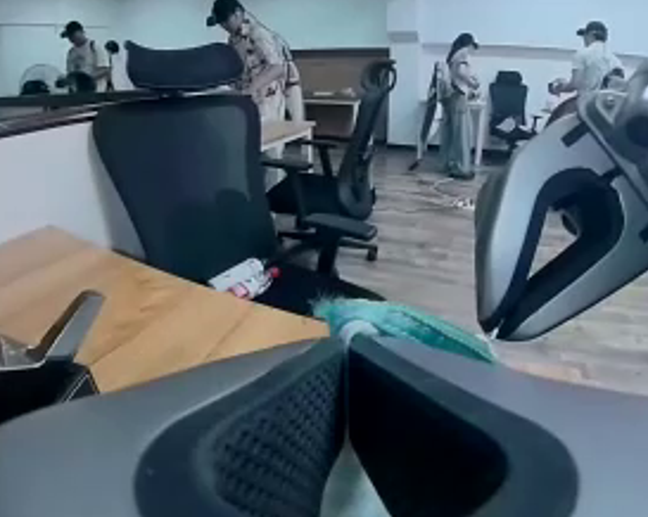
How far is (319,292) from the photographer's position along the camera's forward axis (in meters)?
1.078

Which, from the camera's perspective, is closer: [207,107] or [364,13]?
[207,107]

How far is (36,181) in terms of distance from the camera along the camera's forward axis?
0.651 m

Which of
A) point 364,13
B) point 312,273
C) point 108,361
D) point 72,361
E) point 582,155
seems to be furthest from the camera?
point 364,13

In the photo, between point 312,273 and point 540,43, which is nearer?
point 312,273

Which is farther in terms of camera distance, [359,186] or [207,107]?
[359,186]

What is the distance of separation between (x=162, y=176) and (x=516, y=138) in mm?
4072

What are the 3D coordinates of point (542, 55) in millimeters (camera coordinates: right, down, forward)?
(2615, -2282, 3301)

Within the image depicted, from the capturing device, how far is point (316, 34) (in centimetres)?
408.7

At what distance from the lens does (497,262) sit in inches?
6.21

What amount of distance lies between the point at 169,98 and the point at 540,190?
998 mm

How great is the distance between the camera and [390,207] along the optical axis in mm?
2852

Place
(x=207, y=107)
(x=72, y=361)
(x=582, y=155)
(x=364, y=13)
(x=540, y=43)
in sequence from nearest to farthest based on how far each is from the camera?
(x=582, y=155), (x=72, y=361), (x=207, y=107), (x=540, y=43), (x=364, y=13)

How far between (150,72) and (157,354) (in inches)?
27.72

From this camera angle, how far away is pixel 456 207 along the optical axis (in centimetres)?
285.0

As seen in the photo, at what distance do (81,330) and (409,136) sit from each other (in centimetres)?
457.8

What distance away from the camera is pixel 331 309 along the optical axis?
0.135 metres

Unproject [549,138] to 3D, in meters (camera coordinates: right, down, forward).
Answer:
(0.114, -0.056, 0.153)

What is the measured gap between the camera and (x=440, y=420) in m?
0.078

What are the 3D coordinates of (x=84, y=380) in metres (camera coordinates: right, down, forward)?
(-0.173, 0.097, 0.243)

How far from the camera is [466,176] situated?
3576 mm

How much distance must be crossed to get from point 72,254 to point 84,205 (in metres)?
0.234

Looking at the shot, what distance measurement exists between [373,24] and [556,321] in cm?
473.3
